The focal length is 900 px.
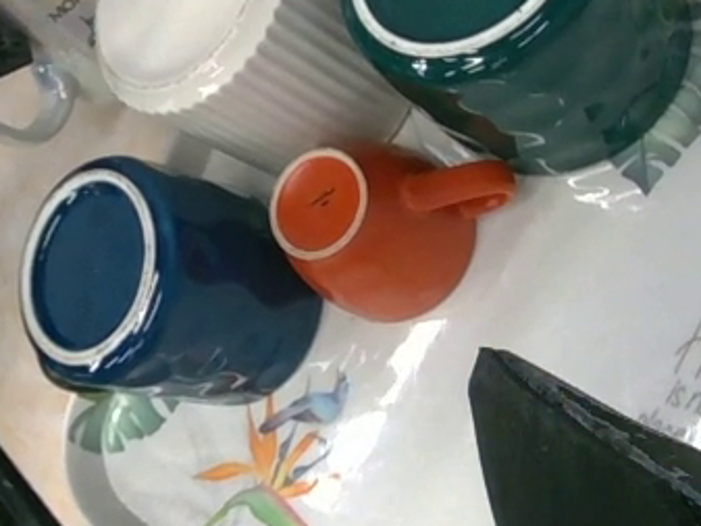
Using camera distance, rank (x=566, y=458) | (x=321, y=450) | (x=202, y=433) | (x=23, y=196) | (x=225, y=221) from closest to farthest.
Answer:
(x=566, y=458), (x=225, y=221), (x=321, y=450), (x=202, y=433), (x=23, y=196)

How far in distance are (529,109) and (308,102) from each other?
7.5 cm

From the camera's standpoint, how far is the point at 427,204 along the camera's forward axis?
0.985ft

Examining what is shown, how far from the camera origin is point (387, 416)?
0.34m

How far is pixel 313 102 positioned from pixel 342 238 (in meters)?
0.05

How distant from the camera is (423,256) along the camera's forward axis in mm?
309

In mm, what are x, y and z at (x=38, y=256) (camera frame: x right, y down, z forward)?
(-117, -2, 324)

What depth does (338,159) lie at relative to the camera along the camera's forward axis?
0.978ft

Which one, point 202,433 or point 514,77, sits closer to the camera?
point 514,77

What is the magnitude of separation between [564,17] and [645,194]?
0.09 m

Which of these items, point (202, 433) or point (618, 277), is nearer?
point (618, 277)

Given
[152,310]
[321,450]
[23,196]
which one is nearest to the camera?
[152,310]

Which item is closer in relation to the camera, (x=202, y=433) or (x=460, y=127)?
(x=460, y=127)

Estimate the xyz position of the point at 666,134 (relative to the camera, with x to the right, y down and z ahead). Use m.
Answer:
(0.100, -0.042, 0.305)

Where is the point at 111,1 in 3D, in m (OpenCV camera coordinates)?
(-0.085, -0.093, 0.309)

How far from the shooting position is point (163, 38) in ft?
0.96

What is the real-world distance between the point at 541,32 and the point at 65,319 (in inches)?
7.25

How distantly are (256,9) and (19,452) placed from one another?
0.895 feet

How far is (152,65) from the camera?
0.962 ft

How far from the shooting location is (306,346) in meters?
0.35

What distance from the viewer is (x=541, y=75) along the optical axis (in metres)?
0.25

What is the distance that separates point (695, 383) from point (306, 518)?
0.15 meters

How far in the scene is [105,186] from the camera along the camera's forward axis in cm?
30.9
